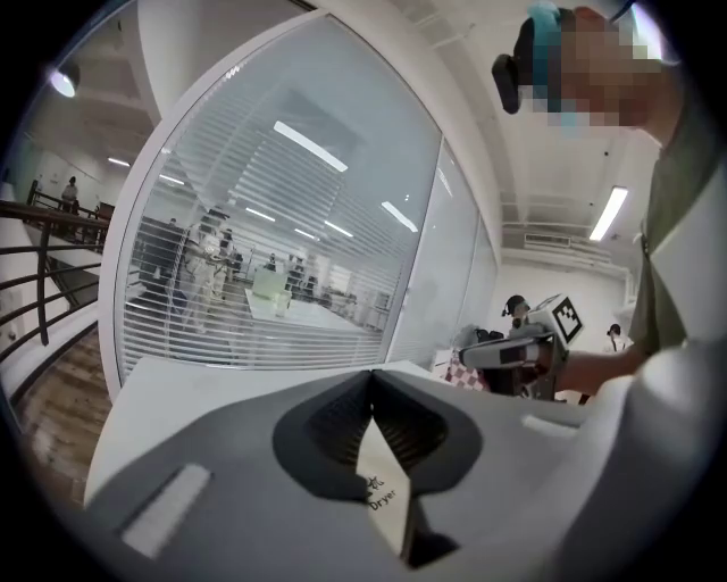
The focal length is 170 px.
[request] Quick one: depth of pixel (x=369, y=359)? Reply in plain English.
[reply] Pixel (x=369, y=359) sits about 796 mm away.
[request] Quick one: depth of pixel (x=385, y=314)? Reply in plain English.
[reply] Pixel (x=385, y=314) sits about 817 mm away.
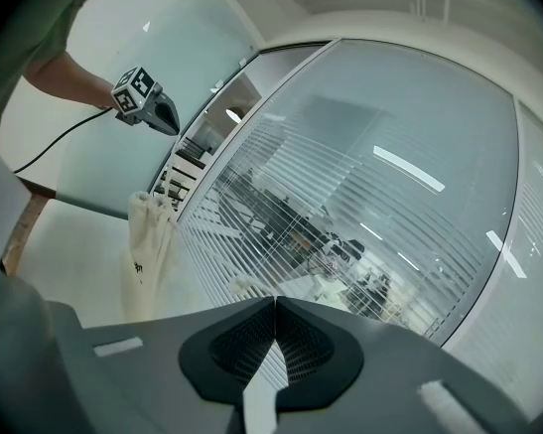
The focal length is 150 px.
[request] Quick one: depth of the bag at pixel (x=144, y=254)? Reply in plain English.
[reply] The bag at pixel (x=144, y=254) sits about 428 mm away.
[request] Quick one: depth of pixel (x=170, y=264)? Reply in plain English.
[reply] Pixel (x=170, y=264) sits about 486 mm away.
